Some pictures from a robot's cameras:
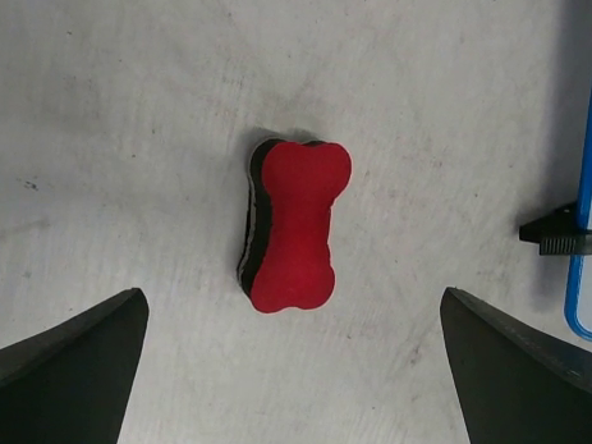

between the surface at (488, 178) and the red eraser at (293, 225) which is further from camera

Farther: the surface at (488, 178)

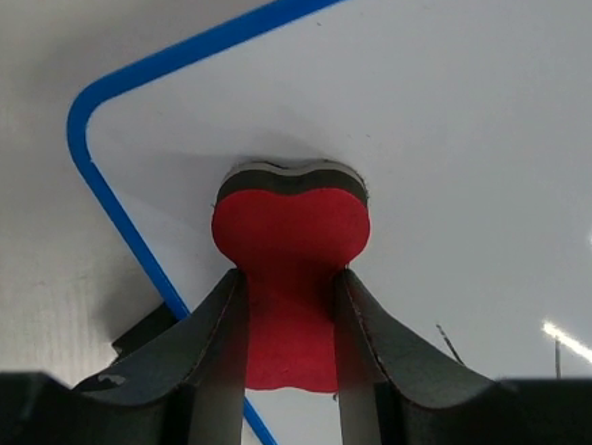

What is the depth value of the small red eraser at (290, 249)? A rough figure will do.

About 14 cm from the camera.

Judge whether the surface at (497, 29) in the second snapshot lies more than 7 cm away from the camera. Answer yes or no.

yes

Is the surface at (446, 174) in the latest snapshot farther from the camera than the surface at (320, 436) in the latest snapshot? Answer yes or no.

no

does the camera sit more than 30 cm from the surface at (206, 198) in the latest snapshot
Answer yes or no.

no

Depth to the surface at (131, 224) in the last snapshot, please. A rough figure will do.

The depth is 17 cm.

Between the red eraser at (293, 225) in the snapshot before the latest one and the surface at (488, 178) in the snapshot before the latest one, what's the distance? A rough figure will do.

Around 12 cm.

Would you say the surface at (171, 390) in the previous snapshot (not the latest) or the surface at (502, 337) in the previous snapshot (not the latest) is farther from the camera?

The surface at (171, 390) in the previous snapshot (not the latest) is farther.

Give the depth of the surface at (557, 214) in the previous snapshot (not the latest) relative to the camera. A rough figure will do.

I'd estimate 29 cm.

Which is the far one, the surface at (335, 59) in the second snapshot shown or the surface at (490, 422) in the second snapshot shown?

The more distant is the surface at (335, 59) in the second snapshot shown.

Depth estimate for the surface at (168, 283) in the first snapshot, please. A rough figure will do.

Looks like 21 cm.

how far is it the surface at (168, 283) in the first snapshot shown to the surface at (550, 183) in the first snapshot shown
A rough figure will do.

Just about 22 cm.

